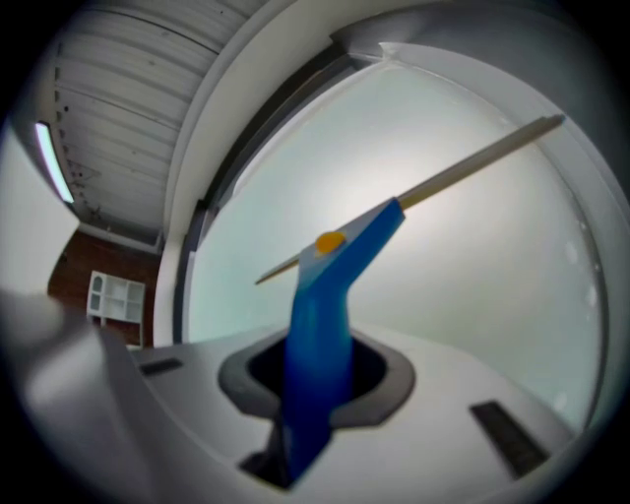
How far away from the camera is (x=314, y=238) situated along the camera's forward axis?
19.1 cm

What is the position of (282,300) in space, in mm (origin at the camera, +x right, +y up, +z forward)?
(-49, -76, 203)

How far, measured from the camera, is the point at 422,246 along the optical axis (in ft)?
0.35

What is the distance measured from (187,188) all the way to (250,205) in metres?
1.28

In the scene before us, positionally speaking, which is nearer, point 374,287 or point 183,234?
point 374,287

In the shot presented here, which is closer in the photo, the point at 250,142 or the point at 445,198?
the point at 445,198

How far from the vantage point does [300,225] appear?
215 millimetres

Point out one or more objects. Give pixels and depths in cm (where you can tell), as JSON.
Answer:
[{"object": "blue handle", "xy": [319, 336], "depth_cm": 6.6}, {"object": "glass", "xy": [472, 266]}]

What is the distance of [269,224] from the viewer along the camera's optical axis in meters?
0.28

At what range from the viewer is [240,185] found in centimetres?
47.4

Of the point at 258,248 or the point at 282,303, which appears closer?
the point at 282,303

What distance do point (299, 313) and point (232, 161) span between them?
1.18 metres

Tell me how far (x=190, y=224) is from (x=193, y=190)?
0.33 metres

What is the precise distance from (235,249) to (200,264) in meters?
0.64

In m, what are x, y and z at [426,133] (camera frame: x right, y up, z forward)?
(0.125, 0.129, 0.119)

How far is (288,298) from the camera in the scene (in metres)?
0.20

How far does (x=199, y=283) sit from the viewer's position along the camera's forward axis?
0.69m

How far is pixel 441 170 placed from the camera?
0.348 feet
